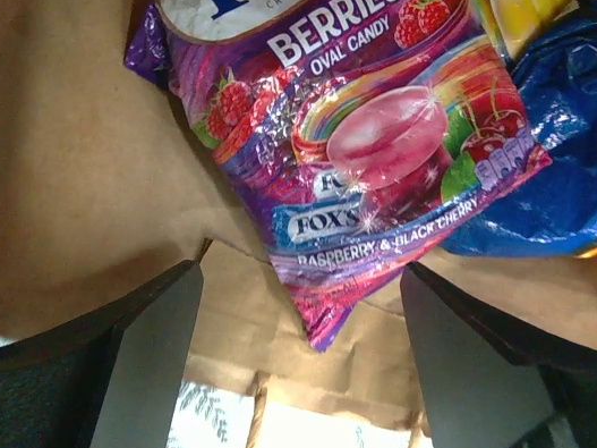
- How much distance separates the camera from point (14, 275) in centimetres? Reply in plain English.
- About 13.2cm.
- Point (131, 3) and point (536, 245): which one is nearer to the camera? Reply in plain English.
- That's point (131, 3).
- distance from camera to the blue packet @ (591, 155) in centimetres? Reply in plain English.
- About 19.1cm from the camera.
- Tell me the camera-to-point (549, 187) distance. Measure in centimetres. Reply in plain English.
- 19.5cm, roughly.
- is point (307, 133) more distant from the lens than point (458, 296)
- yep
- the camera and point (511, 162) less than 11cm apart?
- nope
